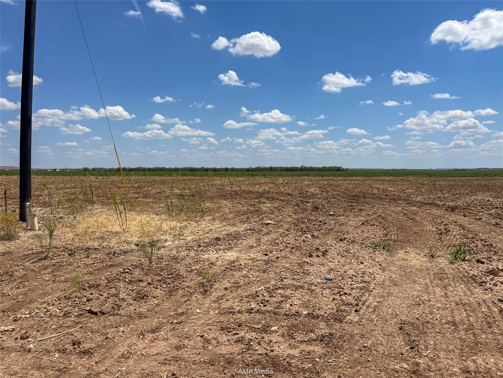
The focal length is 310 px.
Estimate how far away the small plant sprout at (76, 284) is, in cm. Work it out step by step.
Opposite edges: (72, 276), (79, 293)
Real span ≈ 25.0 cm
Apparent span = √((79 - 72)² + (293 - 276)²) = 18 px
Distance from the camera = focal length × real span / apparent span = 310 × 25.0 / 18 = 430.6 cm
